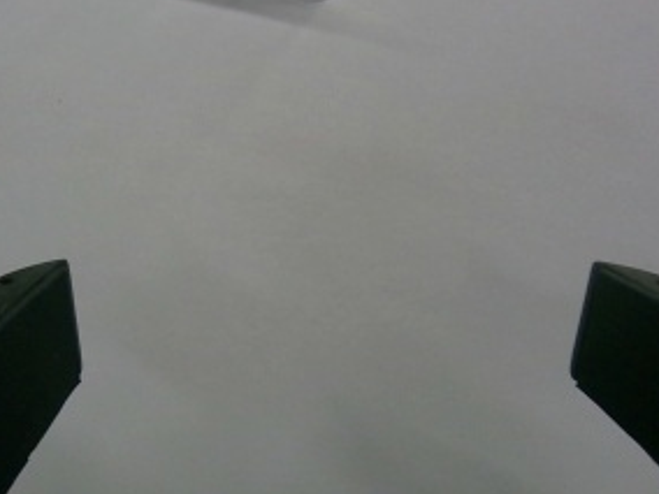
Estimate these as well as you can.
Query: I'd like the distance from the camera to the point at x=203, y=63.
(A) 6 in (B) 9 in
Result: B
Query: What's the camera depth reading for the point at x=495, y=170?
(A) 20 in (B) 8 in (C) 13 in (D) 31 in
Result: B
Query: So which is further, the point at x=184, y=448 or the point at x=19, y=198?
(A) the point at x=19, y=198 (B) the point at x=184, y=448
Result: A
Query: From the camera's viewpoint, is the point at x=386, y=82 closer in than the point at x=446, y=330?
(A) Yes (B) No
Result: B
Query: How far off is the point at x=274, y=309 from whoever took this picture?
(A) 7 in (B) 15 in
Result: A
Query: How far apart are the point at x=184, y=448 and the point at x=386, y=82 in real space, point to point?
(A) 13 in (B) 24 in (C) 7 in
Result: C
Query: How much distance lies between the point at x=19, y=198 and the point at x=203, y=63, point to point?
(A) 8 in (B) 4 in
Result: B
